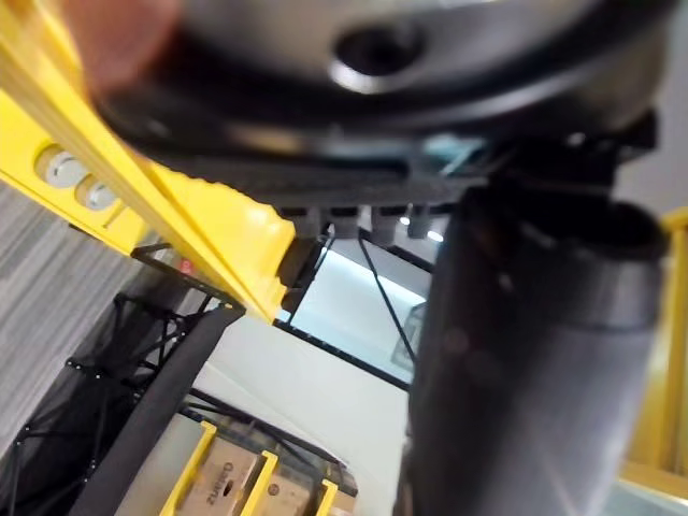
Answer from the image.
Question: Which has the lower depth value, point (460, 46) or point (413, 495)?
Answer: point (460, 46)

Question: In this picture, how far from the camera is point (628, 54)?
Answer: 4.3 cm

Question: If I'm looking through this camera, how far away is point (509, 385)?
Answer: 4.9 cm

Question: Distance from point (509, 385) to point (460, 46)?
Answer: 4.9 cm

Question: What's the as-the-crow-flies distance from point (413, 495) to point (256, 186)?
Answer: 7.2 cm

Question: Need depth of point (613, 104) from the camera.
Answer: 4.8 cm

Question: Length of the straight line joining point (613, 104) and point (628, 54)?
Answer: 0.7 cm

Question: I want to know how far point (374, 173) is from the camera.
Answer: 6.2 cm

